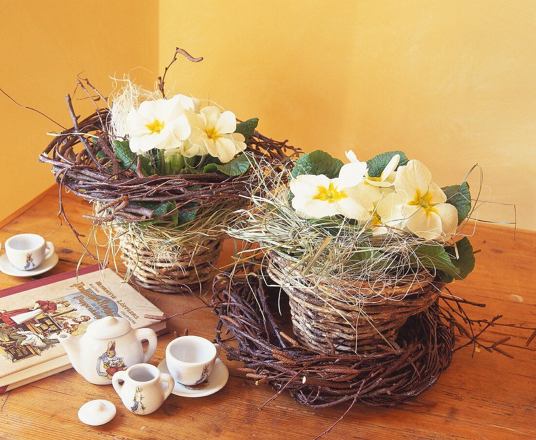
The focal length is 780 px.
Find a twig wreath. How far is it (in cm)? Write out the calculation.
Position in the image: (160, 176)
Opposite edges: (67, 106), (226, 224)
Span in pixels = √((226 - 67)² + (224 - 106)²) = 198 px
Actual span ≈ 20.6 cm
Distance from the camera = focal length × actual span / span in pixels = 780 × 20.6 / 198 = 81.2 cm
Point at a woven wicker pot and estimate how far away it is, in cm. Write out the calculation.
Position in the image: (348, 316)
Opposite edges: (290, 305), (428, 306)
Span in pixels = √((428 - 290)² + (306 - 305)²) = 138 px
Actual span ≈ 12.4 cm
Distance from the camera = focal length × actual span / span in pixels = 780 × 12.4 / 138 = 70.1 cm
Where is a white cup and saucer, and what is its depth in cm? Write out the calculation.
Position in the image: (194, 366)
Opposite edges: (167, 344), (221, 388)
Span in pixels = √((221 - 167)² + (388 - 344)²) = 70 px
Actual span ≈ 6.4 cm
Distance from the camera = focal length × actual span / span in pixels = 780 × 6.4 / 70 = 71.3 cm
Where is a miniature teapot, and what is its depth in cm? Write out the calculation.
Position in the image: (108, 348)
Opposite edges: (68, 357), (155, 339)
Span in pixels = √((155 - 68)² + (357 - 339)²) = 89 px
Actual span ≈ 8.1 cm
Distance from the camera = focal length × actual span / span in pixels = 780 × 8.1 / 89 = 71.0 cm
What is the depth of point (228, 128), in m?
0.82
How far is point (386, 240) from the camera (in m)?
0.67
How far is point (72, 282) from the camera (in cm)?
87.3
